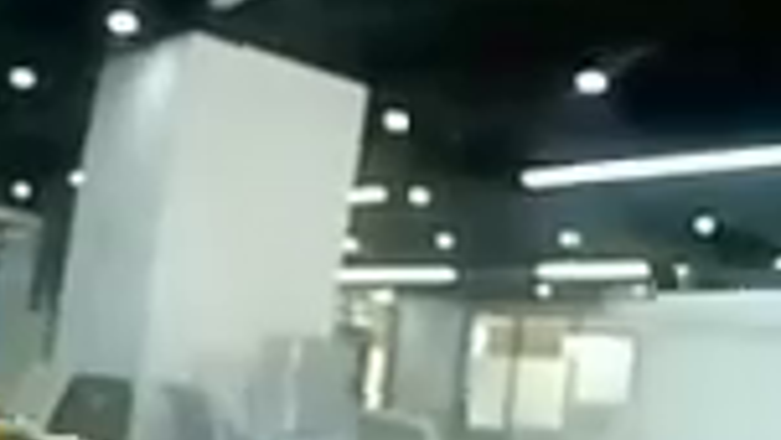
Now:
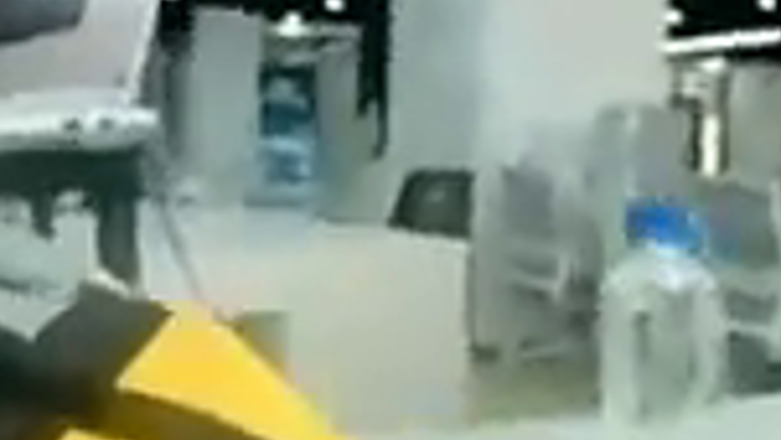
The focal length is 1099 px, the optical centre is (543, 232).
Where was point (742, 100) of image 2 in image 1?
[411, 333]
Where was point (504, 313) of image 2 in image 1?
out of view
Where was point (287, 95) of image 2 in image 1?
out of view
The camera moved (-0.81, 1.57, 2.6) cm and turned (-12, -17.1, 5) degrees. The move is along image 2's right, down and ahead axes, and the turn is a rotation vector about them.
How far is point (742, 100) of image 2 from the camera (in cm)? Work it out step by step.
Same point in image 1: (411, 333)
Lens distortion: small
With the camera's turn undone = (411, 333) rotated by (12, 17.1, -5) degrees = (742, 97)
Parallax in y = 97 − 100 = -3 px, too small to triangulate
Depth by eye ≈ 515.4 cm
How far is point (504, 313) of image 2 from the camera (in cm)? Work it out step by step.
Same point in image 1: out of view, so can't triangulate
Depth by eye ≈ 466.3 cm
